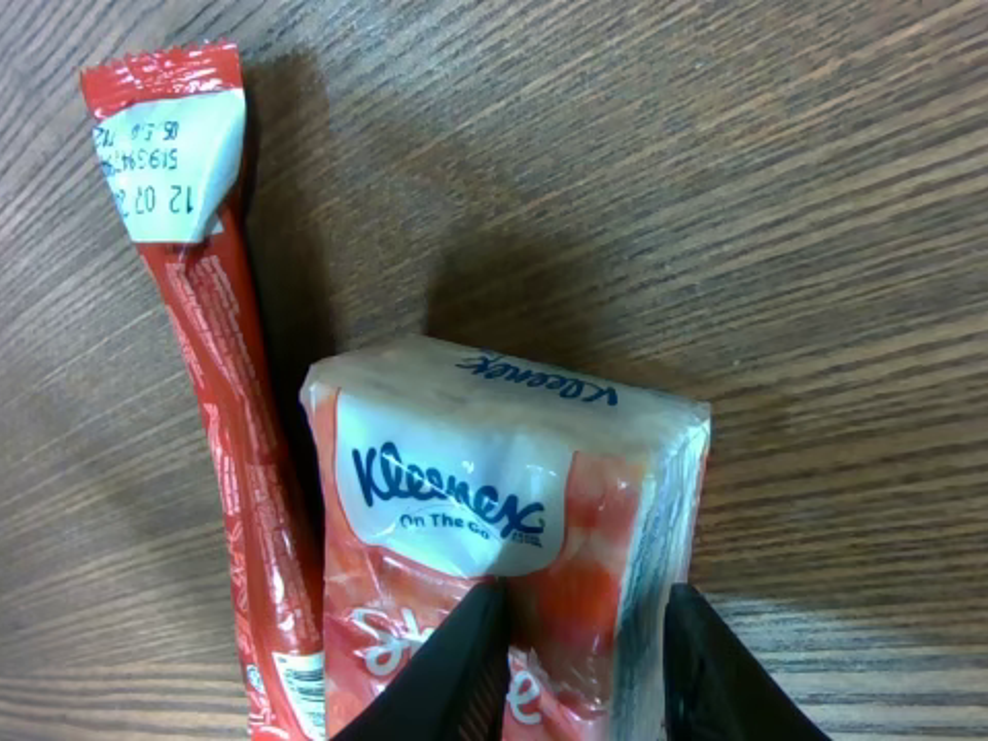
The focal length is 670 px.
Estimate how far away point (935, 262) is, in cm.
7.9
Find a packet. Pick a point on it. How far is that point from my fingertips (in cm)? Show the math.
Where the fingertips would meet: pixel (585, 613), depth ≈ 9.5 cm
Packet: pixel (513, 470), depth ≈ 8.4 cm
Ahead = object depth - fingertip depth = 8.4 - 9.5 = -1.1 cm
Right of the fingertips ≈ -0.9 cm
Down from the fingertips ≈ -2.2 cm
Straight-line distance = sqrt(ahead^2 + right^2 + down^2) = sqrt((-1.1)^2 + (-0.9)^2 + (-2.2)^2) = 2.6 cm
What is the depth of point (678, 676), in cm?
8.0
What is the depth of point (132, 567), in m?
0.176
